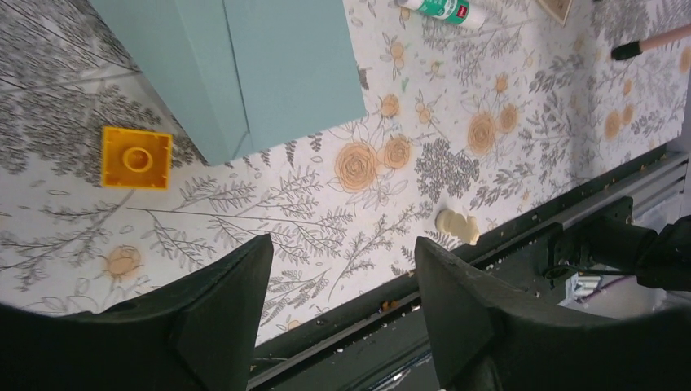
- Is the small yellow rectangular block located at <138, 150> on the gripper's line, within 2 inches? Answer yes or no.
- No.
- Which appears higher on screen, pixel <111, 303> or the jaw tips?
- In the camera image, the jaw tips appear higher than pixel <111, 303>.
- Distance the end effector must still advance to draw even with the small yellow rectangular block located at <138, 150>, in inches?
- I'd say 2.4 inches.
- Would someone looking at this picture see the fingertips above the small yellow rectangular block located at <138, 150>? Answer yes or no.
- No.
